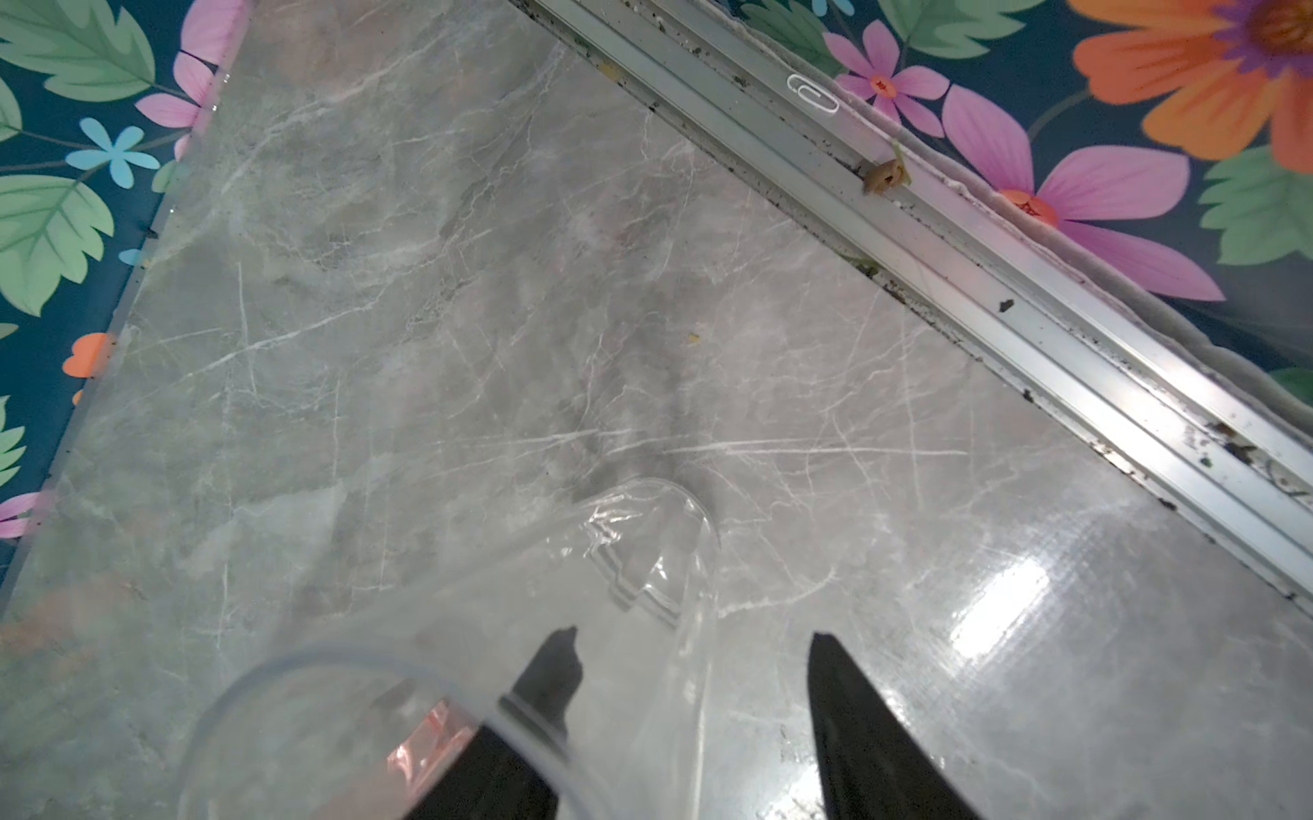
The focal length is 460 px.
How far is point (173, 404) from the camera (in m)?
0.255
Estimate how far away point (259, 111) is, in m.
0.229
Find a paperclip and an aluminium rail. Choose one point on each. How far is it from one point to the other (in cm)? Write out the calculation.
Paperclip: pixel (814, 92), depth ≈ 22.0 cm
Aluminium rail: pixel (994, 284), depth ≈ 20.9 cm
Difference across the image ≈ 11.8 cm
Depth difference = 22.0 - 20.9 = 1.1 cm
Total distance = √(difference across the image² + depth difference²) = √(11.8² + 1.1²) = 11.9 cm
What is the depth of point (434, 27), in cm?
20.7
